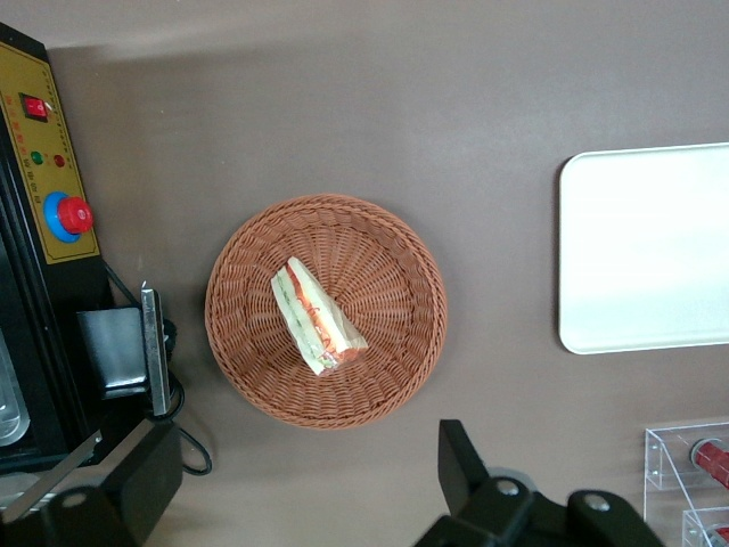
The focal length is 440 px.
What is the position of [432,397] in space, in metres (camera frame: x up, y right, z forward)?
(-0.163, 0.089, 0.613)

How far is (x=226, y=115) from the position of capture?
0.546 metres

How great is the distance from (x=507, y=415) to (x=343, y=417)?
0.767 feet

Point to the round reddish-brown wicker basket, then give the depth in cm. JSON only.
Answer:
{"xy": [387, 245], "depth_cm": 55.6}

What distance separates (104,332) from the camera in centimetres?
52.5

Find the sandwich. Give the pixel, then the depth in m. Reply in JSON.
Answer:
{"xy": [318, 319], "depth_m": 0.489}

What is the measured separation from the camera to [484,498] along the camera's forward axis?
10.1 centimetres

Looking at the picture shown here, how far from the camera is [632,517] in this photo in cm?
9.3

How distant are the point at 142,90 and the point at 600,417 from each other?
0.745m

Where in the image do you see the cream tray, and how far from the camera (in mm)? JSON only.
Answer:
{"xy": [643, 250], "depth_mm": 577}

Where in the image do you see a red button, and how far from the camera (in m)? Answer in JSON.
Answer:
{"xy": [70, 213], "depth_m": 0.498}

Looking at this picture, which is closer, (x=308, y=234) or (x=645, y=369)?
(x=308, y=234)

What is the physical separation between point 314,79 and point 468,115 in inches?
7.68

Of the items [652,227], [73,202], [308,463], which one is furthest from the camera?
[308,463]

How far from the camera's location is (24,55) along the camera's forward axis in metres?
0.476

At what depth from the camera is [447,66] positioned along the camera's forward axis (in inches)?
21.18

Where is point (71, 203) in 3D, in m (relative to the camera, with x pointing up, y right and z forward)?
(0.087, -0.341, 0.505)

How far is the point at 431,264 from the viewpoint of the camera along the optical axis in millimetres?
526

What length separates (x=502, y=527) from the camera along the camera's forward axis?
90 mm

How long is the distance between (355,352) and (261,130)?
0.977 ft

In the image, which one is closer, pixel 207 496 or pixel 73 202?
pixel 73 202
